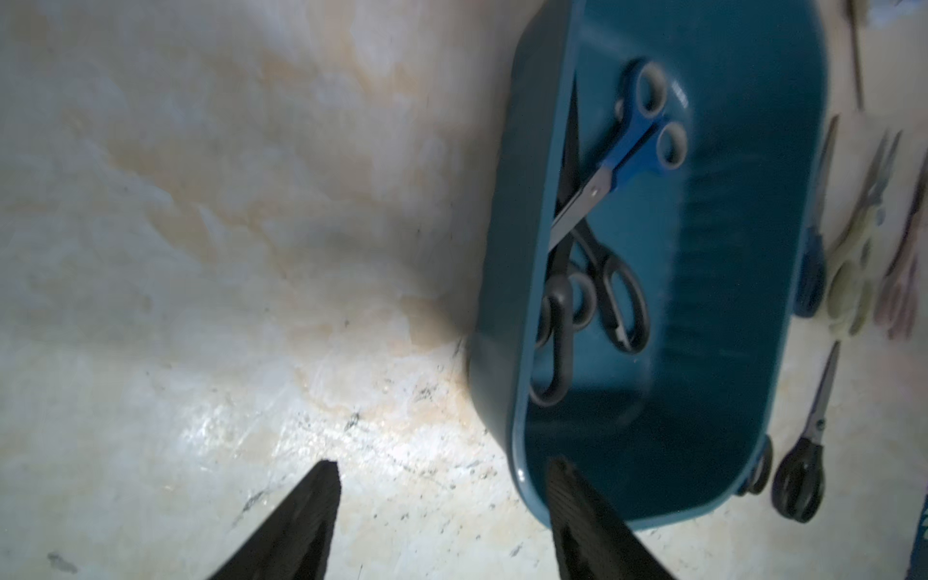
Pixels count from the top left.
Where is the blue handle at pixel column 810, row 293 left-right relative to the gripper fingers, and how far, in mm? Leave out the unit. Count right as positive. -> 315
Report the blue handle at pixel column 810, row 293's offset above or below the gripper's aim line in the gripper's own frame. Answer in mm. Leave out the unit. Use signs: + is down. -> 40
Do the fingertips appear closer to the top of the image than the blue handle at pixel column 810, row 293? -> no
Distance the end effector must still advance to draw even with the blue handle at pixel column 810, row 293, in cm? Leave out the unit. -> 18.8
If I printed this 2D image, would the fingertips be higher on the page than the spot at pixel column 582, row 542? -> yes
